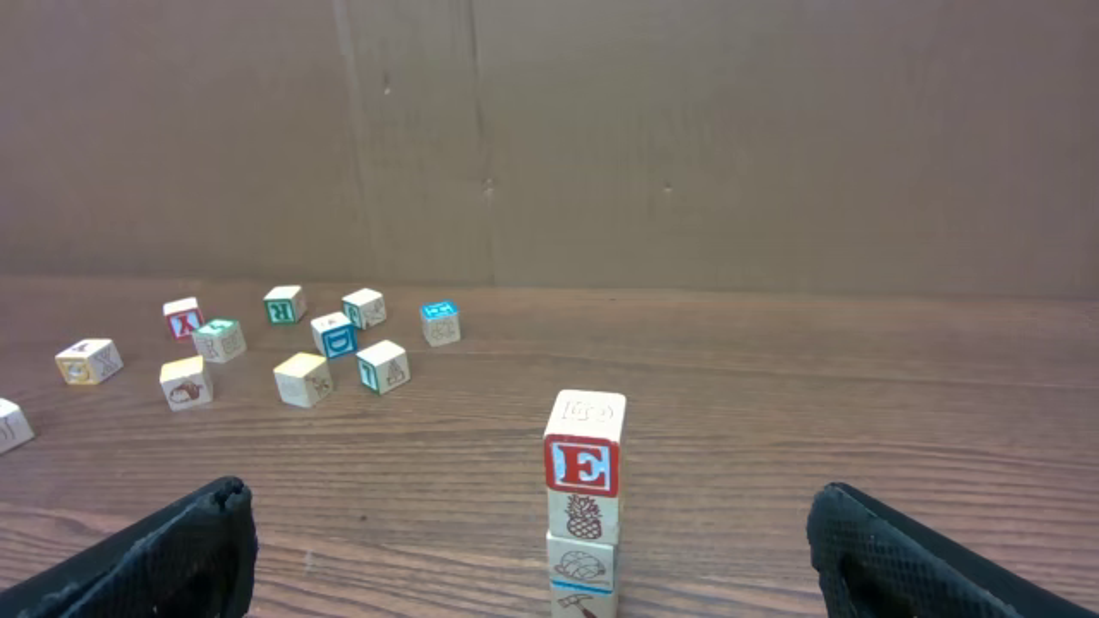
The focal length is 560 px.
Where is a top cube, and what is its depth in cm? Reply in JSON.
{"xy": [284, 301], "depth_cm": 57.3}
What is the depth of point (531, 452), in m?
0.39
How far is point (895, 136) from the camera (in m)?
0.52
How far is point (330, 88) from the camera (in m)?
0.60
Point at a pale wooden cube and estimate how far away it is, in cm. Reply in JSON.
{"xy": [90, 361], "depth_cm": 48.2}
